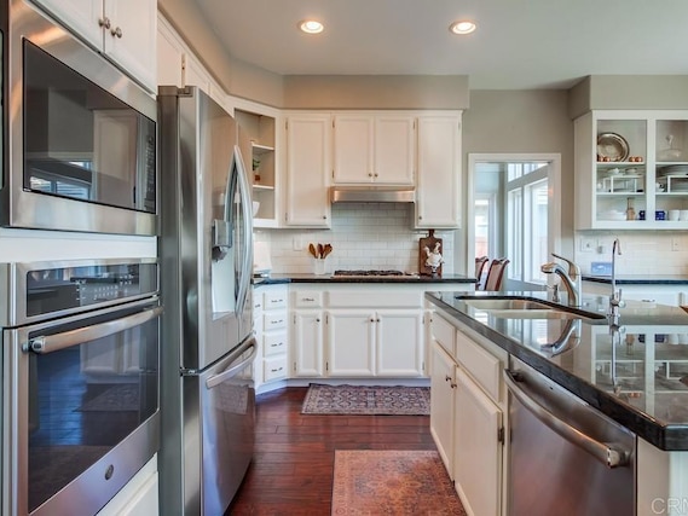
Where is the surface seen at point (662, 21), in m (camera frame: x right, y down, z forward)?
(2.10, -1.57, 2.72)

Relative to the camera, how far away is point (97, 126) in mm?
989

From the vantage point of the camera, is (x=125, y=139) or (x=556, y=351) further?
(x=125, y=139)

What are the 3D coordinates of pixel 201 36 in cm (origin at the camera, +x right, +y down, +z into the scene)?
(-89, -138, 253)

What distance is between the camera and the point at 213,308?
1.54 metres

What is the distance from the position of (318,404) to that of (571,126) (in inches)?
136

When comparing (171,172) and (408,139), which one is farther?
(408,139)

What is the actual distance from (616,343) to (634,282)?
2722 millimetres

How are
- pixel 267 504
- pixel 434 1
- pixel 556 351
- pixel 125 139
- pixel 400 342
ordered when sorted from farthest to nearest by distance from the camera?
pixel 400 342 → pixel 434 1 → pixel 267 504 → pixel 125 139 → pixel 556 351

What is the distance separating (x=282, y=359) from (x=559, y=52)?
321 centimetres

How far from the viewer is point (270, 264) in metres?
3.41

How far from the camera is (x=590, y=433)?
808 mm

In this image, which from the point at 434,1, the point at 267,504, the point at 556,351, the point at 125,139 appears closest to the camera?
the point at 556,351

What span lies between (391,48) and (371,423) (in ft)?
8.84

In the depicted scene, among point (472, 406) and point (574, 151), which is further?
point (574, 151)

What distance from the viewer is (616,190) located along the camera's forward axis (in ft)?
12.5

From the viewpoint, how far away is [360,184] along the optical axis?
11.6 feet

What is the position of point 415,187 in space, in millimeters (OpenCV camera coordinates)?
(620, -610, 3552)

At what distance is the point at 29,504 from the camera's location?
2.54 ft

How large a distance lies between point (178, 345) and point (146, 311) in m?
0.25

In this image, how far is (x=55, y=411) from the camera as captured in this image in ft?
2.78

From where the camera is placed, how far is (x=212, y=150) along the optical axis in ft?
5.05

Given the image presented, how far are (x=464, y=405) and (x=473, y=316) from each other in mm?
396
